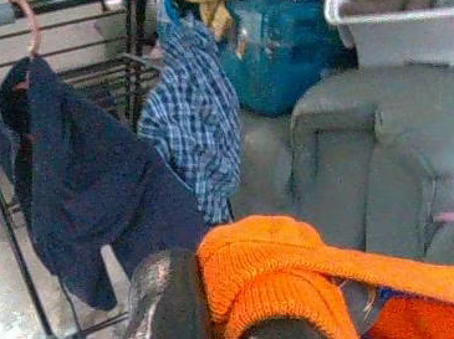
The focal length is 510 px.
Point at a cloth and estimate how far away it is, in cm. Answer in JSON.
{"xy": [190, 124], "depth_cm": 62.3}
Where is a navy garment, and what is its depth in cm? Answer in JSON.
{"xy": [152, 214], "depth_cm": 64.5}
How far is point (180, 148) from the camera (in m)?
0.61
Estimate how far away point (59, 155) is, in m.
0.60
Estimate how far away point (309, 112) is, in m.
1.00
